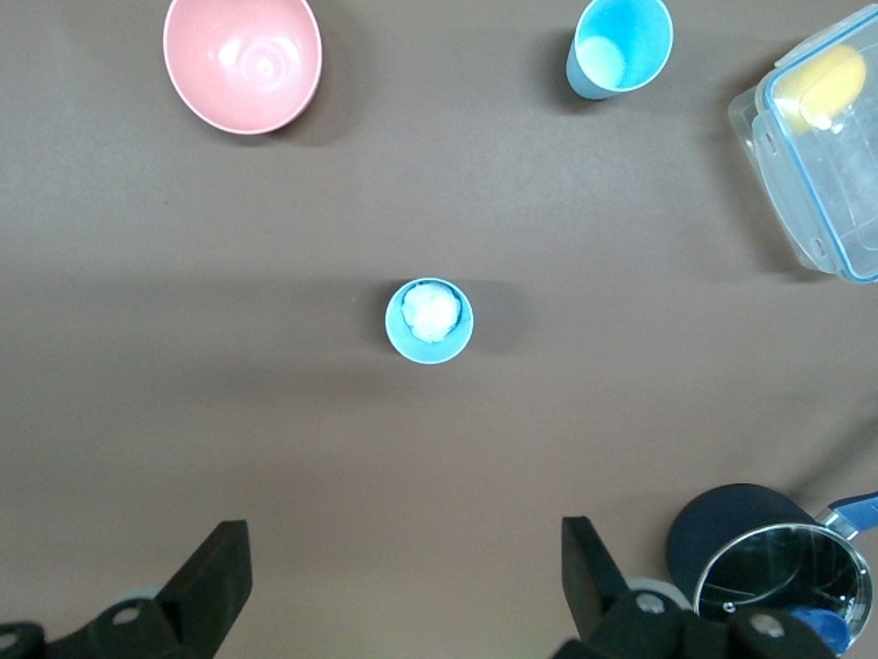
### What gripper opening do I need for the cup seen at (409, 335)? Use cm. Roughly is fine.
9 centimeters

